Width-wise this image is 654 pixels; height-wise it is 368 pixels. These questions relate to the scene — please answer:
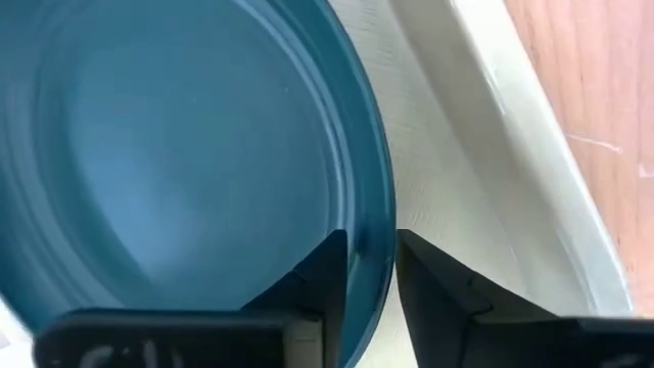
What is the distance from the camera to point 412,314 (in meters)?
0.082

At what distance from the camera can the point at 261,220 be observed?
0.128 meters

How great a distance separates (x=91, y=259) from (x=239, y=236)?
80 millimetres

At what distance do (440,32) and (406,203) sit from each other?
0.058m

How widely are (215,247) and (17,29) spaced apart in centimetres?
11.9

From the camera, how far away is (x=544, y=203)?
10.4cm

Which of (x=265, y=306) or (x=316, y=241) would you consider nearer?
(x=265, y=306)

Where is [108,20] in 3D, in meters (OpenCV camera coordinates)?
(-0.083, -0.063, 0.123)

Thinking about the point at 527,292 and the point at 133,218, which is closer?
the point at 527,292

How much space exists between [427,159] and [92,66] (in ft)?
0.442

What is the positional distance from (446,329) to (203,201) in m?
0.103

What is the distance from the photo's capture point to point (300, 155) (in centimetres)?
11.8

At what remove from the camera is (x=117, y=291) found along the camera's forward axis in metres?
0.155

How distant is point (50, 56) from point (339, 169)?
0.418ft

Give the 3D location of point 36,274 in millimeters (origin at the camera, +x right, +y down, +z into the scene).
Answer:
(-139, 41, 154)

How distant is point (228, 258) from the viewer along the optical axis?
0.136m

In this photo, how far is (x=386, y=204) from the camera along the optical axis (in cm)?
10.6

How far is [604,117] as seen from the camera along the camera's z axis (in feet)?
0.315

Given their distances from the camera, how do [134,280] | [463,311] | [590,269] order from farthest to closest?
1. [134,280]
2. [590,269]
3. [463,311]

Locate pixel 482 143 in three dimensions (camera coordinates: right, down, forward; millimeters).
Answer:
(50, -14, 107)

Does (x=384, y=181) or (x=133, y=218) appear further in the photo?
(x=133, y=218)

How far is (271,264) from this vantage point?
0.430 ft

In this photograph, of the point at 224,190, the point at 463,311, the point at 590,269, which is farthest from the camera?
the point at 224,190
